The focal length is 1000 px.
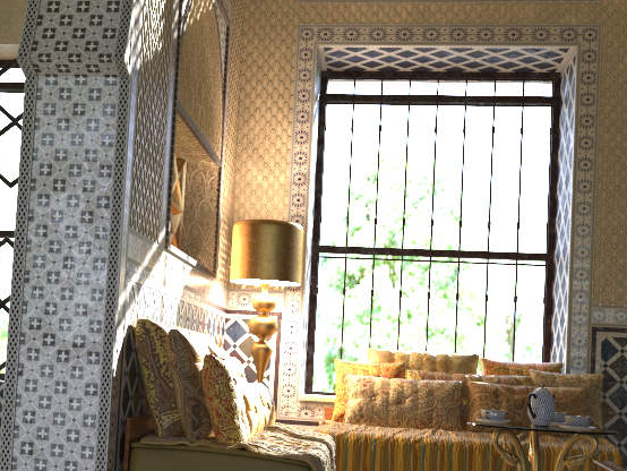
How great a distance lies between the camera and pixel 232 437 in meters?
6.53

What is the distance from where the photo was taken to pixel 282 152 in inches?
449

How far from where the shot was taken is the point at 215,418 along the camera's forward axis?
6.58m

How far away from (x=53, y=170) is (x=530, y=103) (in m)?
7.38

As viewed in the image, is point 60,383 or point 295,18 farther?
point 295,18

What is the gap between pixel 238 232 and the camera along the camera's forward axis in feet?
33.7

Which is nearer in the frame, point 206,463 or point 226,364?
point 206,463

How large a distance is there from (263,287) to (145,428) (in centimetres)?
360

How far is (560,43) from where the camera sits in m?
11.4

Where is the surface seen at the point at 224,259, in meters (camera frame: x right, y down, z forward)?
(-0.97, 0.26, 10.87)

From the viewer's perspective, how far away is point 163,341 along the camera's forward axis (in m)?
6.82

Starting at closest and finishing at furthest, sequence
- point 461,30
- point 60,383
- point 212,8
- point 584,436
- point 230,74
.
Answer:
point 60,383 < point 584,436 < point 212,8 < point 230,74 < point 461,30

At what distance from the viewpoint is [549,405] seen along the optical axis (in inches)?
303

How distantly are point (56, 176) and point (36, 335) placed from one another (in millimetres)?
1030

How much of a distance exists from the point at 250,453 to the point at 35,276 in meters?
1.79

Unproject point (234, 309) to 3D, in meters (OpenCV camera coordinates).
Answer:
(-0.88, 0.83, 11.18)

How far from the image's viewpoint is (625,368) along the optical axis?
10871 mm

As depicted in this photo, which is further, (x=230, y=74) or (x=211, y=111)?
(x=230, y=74)

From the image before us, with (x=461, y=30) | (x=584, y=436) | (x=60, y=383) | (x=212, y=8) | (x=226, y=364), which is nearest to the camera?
(x=60, y=383)

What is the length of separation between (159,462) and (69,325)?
108cm

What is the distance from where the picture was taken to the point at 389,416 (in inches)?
400

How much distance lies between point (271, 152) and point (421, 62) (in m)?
2.14

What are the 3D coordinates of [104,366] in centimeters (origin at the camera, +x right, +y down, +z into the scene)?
(-130, 81, 613)
